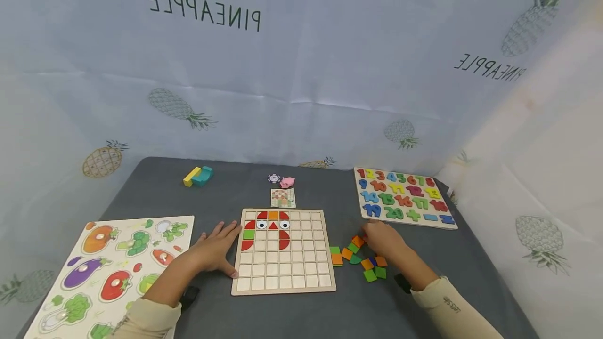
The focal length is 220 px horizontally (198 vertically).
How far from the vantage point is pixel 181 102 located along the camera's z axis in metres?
0.52

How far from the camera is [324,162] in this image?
0.74 metres

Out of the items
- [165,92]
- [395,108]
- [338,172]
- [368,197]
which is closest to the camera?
[165,92]

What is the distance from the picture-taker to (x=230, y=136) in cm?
61.6

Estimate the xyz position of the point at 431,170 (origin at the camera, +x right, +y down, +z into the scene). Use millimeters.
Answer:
(479, 4, 801)

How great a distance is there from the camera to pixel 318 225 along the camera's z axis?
22.97 inches

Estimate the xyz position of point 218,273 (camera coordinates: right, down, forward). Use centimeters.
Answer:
(-17.6, 24.6, 45.8)

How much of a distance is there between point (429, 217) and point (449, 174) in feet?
0.84

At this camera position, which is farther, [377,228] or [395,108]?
[395,108]

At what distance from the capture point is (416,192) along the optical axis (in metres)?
0.73

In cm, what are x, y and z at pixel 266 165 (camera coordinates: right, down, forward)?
(-12.4, -1.3, 75.2)

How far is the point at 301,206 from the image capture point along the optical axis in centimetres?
62.3

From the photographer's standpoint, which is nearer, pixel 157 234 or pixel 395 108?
pixel 157 234

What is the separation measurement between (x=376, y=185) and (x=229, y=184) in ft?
1.55

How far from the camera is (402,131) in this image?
65.4cm

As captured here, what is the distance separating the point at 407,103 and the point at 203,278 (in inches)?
26.23

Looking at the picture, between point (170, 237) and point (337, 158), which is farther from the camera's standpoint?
point (337, 158)

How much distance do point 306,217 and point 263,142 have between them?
0.894 ft

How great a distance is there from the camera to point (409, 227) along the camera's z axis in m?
0.64

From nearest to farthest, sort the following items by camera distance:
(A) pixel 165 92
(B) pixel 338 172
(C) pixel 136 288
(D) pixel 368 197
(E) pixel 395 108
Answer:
1. (C) pixel 136 288
2. (A) pixel 165 92
3. (E) pixel 395 108
4. (D) pixel 368 197
5. (B) pixel 338 172

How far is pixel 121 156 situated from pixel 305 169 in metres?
0.56

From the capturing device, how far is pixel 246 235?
20.95 inches

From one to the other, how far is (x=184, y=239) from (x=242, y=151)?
0.31 metres
